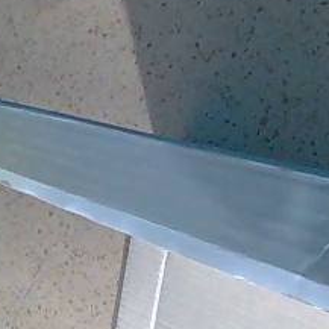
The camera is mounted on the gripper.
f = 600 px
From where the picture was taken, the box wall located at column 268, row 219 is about 13 cm away.
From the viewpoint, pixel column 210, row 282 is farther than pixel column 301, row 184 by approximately 18 cm.
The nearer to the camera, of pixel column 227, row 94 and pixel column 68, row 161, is pixel column 68, row 161.
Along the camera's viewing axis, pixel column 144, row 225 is 16 cm out.
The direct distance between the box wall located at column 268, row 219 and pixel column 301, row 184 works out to 1 cm.
